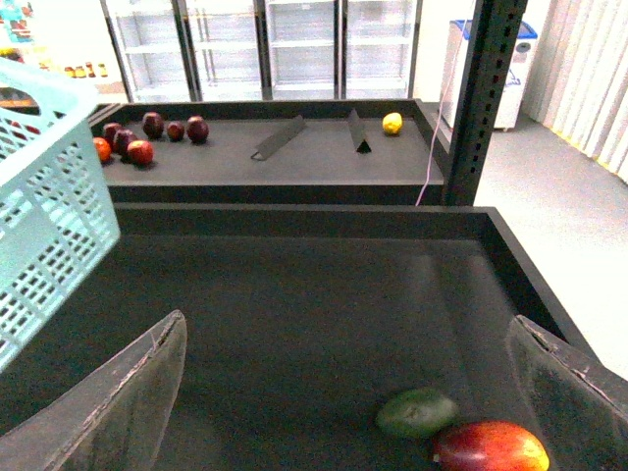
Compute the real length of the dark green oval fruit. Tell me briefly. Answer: My estimate is 8.6 cm.
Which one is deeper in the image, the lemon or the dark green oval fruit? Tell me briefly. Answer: The more distant is the lemon.
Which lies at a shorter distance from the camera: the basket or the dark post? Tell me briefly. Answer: Pretty sure it's the basket.
